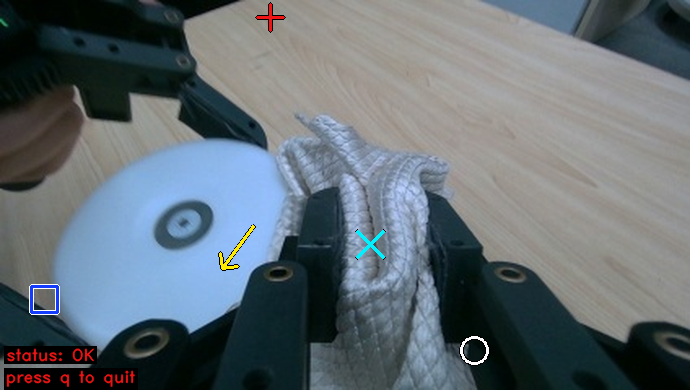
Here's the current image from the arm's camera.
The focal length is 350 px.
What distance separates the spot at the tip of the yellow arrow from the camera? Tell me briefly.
Close to 0.104 metres.
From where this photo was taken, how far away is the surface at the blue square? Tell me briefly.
About 0.231 metres from the camera.
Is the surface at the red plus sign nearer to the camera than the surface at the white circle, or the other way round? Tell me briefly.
The surface at the white circle, by the look of it.
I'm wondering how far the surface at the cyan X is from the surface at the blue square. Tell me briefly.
My estimate is 0.255 metres.
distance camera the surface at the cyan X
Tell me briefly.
That's 0.087 metres.
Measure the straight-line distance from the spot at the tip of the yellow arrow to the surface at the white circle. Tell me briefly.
It comes to 0.071 metres.
